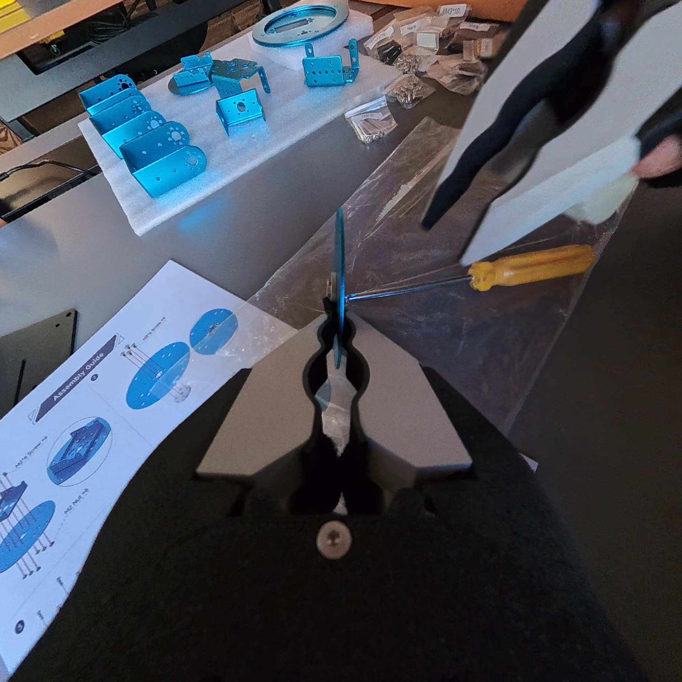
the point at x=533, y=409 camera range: 6 in.
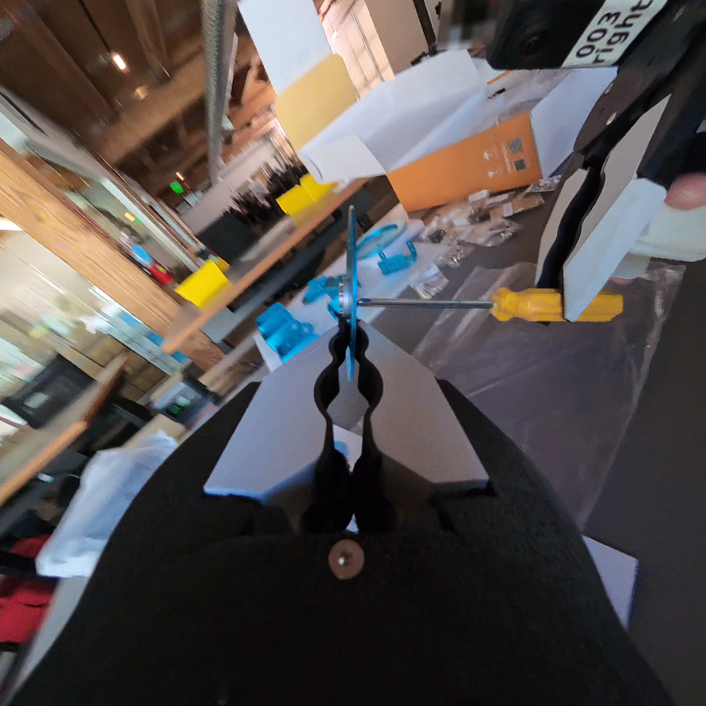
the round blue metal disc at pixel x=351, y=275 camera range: 5 in.
